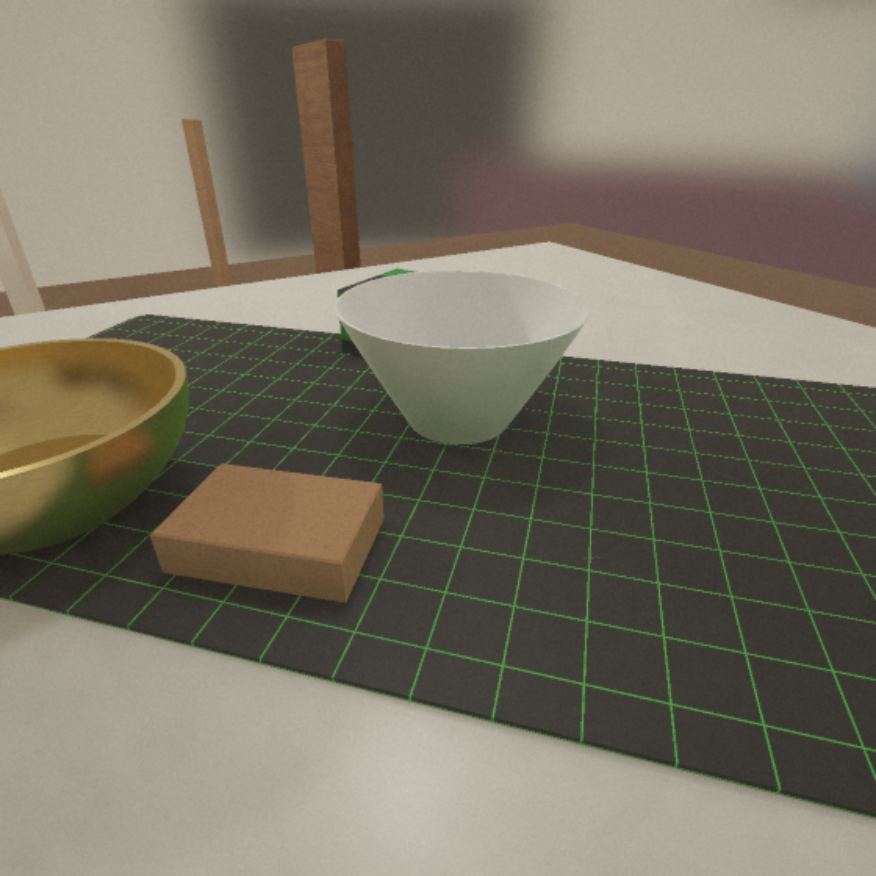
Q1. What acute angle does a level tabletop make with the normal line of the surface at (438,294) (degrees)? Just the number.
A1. 27

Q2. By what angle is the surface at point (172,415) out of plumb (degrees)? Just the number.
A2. 7

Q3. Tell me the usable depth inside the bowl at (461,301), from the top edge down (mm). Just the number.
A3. 65

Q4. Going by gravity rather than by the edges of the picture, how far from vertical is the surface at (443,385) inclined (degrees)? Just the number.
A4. 28

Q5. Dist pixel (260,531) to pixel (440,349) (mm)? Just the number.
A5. 100

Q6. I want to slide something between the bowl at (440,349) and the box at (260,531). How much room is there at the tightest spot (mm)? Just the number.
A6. 51

